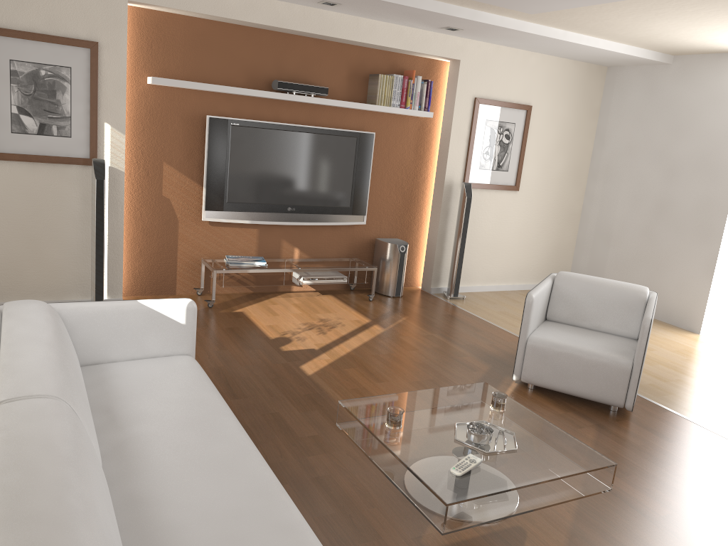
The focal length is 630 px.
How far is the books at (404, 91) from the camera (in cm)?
597.1
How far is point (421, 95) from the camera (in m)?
6.05
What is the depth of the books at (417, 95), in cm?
603.3
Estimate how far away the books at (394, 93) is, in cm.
593.5
